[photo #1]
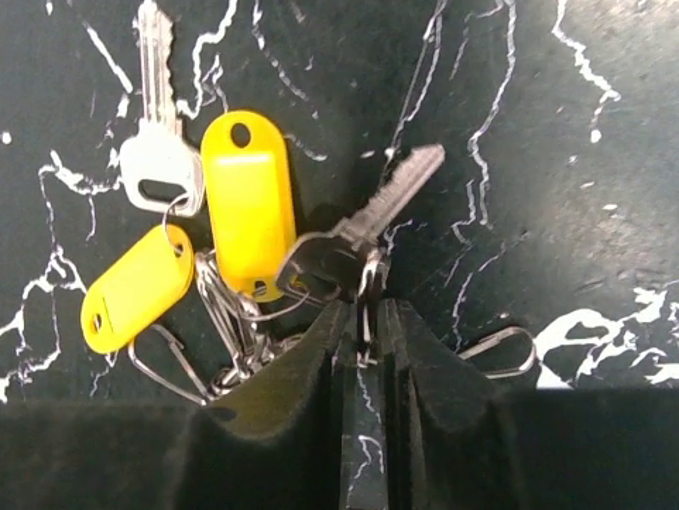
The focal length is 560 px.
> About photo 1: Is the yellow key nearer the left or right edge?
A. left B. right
A.
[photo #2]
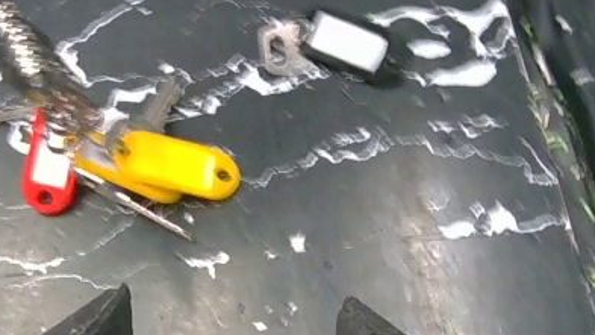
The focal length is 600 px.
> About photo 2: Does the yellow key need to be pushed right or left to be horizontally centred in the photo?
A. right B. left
A.
